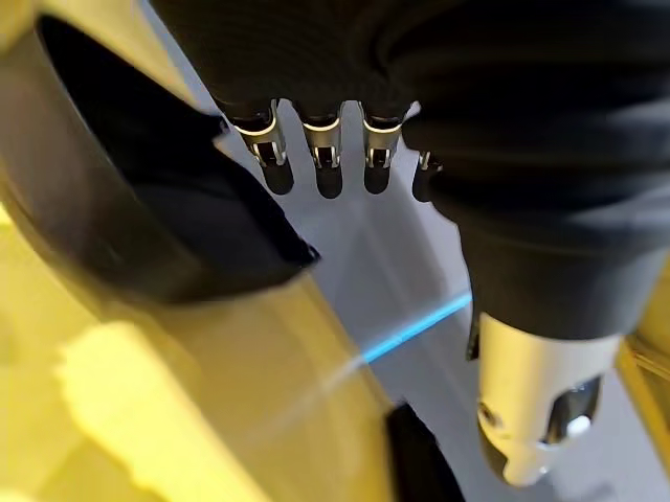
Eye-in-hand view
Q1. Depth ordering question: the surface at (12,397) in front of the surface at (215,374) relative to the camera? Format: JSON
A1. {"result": true}

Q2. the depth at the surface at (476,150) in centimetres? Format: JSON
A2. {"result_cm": 5.3}

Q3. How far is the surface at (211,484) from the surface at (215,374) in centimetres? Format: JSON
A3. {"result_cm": 4.5}

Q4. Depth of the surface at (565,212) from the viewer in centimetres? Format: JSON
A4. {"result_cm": 5.1}

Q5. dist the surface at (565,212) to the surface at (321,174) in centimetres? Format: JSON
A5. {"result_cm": 15.7}

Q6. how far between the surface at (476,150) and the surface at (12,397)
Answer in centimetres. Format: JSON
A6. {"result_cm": 12.6}

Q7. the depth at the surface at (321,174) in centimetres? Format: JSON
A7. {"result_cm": 19.3}

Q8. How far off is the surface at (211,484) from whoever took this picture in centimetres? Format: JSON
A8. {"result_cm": 12.0}

